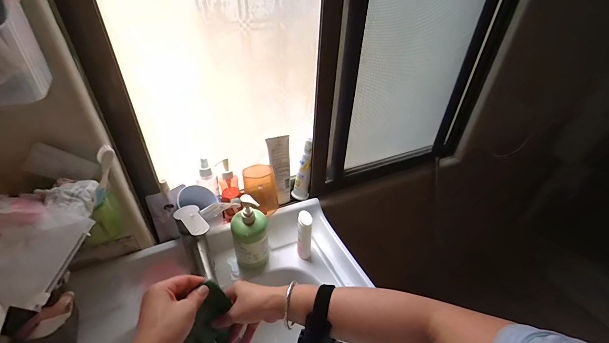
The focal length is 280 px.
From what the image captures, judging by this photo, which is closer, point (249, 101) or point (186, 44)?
point (186, 44)

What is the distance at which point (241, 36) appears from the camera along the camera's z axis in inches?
20.52

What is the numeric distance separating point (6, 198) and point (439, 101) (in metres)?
1.151

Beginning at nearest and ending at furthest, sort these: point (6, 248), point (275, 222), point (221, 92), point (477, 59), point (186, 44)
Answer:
point (6, 248) < point (186, 44) < point (221, 92) < point (275, 222) < point (477, 59)

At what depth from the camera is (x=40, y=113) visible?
376 millimetres

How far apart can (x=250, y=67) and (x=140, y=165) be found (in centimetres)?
29.5

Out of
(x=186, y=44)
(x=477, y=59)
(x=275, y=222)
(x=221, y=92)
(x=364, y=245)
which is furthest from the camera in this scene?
(x=364, y=245)

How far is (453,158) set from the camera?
3.470 feet

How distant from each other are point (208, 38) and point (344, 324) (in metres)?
0.515

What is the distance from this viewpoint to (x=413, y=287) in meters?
0.910

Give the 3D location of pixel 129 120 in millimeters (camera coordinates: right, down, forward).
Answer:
(-315, -91, 505)

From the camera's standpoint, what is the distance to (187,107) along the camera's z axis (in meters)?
0.576

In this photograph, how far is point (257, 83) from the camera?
59.9 centimetres

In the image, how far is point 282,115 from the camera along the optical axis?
65.5 centimetres

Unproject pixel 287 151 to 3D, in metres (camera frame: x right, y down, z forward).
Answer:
(-0.041, -0.050, 0.702)

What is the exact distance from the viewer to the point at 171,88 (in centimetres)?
54.4

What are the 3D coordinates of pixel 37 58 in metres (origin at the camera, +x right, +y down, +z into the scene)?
(-0.300, -0.127, 0.315)

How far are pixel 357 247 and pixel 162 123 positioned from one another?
70.4cm

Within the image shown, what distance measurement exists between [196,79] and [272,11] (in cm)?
19.5

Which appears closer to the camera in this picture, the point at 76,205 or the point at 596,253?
the point at 76,205

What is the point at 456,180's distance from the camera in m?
1.108

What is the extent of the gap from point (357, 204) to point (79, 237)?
0.749 metres

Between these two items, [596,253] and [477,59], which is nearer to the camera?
[477,59]
